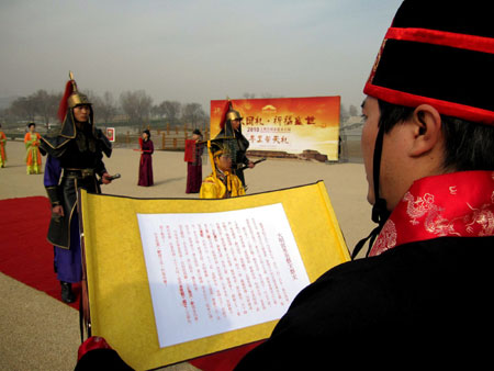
Q1. From where this photo was taken, how far away is the soldier holding weapon at (70, 178)?
A: 8.4 metres
B: 4.5 metres
A1. B

Q2. Please report the distance between the lens and the gold helmet at (76, 96).
A: 4.5 metres
B: 1.2 metres
C: 8.6 metres
D: 2.3 metres
A2. A

Q3. Tell me the distance between the soldier holding weapon at (70, 178) and the gold helmet at (76, 96).
A: 1.4 metres
B: 2.5 metres
C: 0.8 metres
A3. C

Q4. Find the depth of the spot at (167, 218).
A: 4.4 metres
B: 2.3 metres
A4. B

Q5. Next, the distance between the spot at (167, 218) and the spot at (136, 273). Give it in m.
A5. 0.3 metres

Q6. Which would the camera see as farther away: the spot at (136, 273) or the spot at (69, 203)?
A: the spot at (69, 203)
B: the spot at (136, 273)
A6. A

Q7. For the log: distance between the spot at (92, 266) and the spot at (69, 203)?
A: 2.6 metres
B: 1.3 metres
C: 1.8 metres
A7. A

